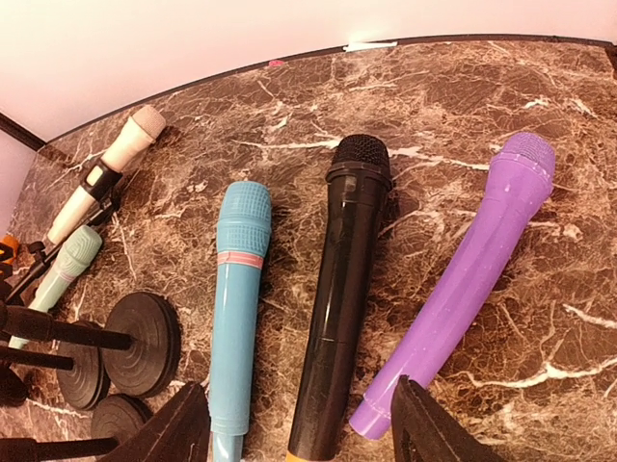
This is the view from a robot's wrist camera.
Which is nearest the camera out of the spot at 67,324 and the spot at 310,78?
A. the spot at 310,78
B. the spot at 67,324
B
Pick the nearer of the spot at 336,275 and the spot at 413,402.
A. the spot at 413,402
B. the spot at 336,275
A
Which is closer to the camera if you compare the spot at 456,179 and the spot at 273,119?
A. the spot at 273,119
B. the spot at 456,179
B
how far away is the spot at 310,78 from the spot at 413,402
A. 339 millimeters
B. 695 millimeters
A
